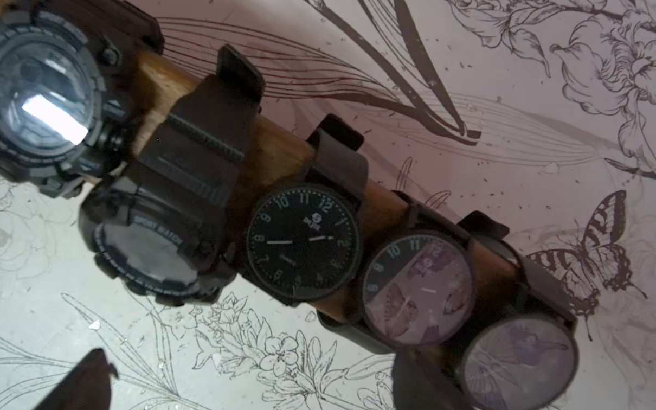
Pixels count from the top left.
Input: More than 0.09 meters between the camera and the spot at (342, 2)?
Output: Yes
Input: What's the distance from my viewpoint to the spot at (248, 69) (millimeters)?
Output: About 121 millimeters
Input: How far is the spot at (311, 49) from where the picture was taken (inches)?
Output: About 8.4 inches
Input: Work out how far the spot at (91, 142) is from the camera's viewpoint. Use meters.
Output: About 0.095 meters
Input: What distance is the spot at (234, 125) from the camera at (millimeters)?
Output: About 112 millimeters
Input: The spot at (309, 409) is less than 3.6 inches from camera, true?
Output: No
